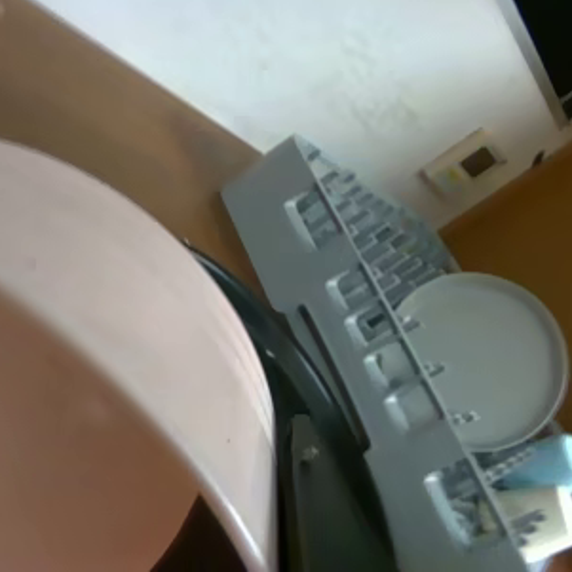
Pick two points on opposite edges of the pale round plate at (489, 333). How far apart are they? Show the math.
Physical span ≈ 18.3 cm
Edges: (453, 274), (534, 431)
Apparent span = √((534 - 453)² + (431 - 274)²) = 177 px
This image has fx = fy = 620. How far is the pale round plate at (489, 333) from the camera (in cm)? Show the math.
Distance = focal length · physical span / apparent span = 620 · 18.3 / 177 = 64.1 cm
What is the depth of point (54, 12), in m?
0.608
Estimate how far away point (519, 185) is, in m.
1.162
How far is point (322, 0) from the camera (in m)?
0.711
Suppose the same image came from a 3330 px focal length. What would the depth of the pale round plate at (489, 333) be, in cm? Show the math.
Distance = focal length · physical span / apparent span = 3330 · 18.3 / 177 = 344.3 cm
